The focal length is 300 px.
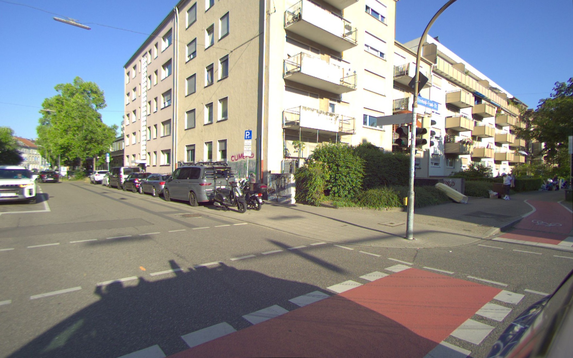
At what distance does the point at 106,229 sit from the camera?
772 cm

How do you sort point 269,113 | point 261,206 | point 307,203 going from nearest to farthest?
point 261,206, point 307,203, point 269,113

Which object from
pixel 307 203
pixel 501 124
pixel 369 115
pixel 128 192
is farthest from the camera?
pixel 501 124

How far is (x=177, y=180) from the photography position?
49.5 ft

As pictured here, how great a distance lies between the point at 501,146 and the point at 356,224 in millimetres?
49643

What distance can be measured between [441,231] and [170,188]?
1287 cm

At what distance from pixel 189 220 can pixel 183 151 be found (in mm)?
17074

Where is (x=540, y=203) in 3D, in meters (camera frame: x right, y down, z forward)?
(13.65, 1.42, 15.68)

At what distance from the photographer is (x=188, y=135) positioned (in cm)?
2470

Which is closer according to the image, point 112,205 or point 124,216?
point 124,216

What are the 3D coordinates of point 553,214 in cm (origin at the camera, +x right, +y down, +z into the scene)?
(1099, 151, 1203)

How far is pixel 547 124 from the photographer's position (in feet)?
81.3

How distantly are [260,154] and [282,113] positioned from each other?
2.55m

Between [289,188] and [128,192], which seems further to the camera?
[128,192]

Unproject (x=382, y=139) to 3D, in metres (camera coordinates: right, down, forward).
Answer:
(7.93, -2.76, 23.64)

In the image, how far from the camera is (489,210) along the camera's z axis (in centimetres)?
1246

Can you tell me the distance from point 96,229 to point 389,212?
32.6 feet

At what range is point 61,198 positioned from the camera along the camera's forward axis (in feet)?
52.5

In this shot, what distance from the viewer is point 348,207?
41.2ft

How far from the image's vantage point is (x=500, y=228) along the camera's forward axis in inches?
352

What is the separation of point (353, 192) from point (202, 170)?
7280mm

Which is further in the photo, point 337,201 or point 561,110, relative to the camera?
point 561,110

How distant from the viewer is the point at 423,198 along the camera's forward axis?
13.6 meters
